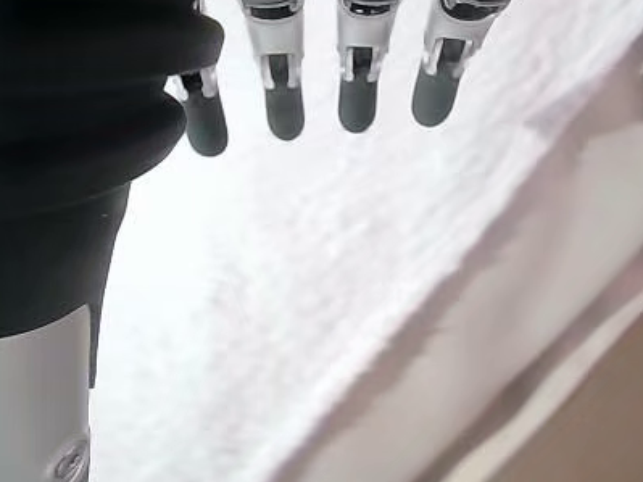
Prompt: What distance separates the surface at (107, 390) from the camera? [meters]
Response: 0.273 meters.

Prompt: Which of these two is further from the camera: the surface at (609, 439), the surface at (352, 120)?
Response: The surface at (609, 439).

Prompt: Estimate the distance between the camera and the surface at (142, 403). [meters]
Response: 0.271 meters.

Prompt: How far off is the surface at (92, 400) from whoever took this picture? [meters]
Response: 0.275 meters.

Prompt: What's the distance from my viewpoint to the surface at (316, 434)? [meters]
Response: 0.270 meters.

